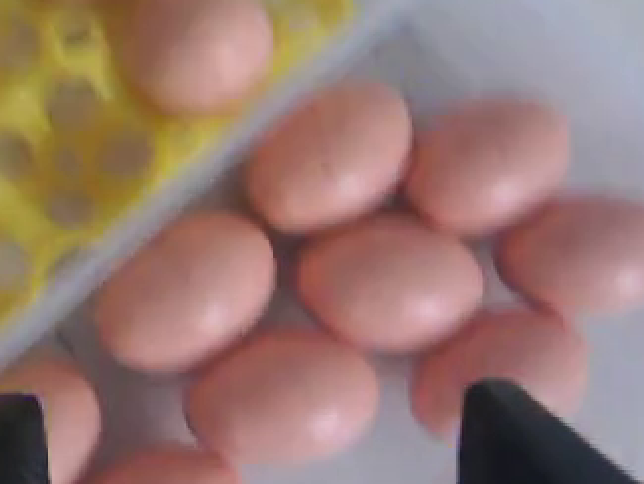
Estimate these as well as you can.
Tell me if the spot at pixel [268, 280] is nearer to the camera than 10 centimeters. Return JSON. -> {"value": false}
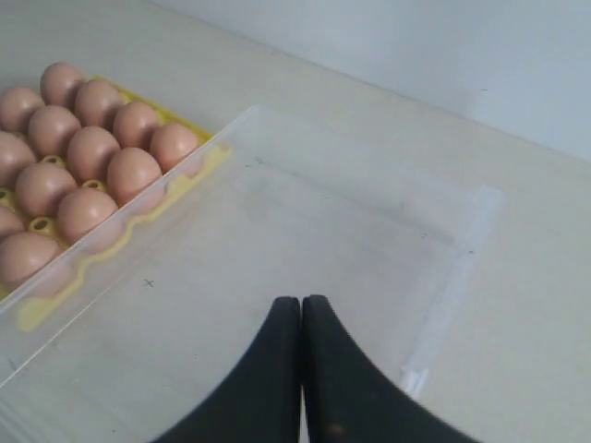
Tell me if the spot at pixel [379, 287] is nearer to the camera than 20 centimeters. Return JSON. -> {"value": false}
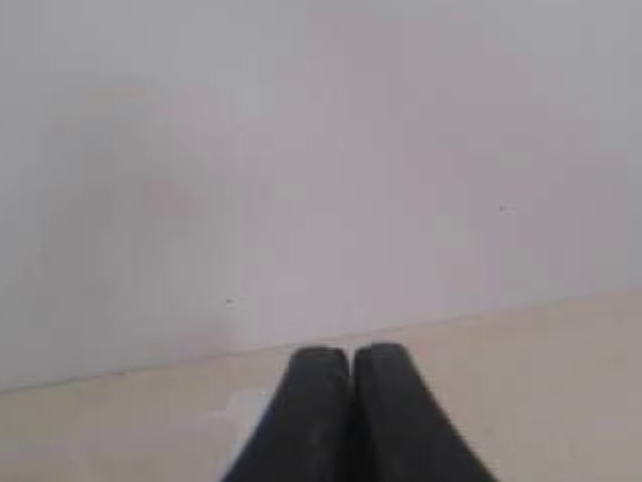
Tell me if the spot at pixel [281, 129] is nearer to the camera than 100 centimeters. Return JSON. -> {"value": true}
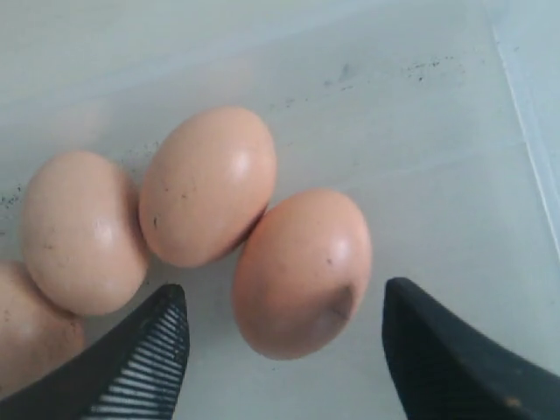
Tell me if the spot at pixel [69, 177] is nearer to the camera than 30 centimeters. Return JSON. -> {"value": true}
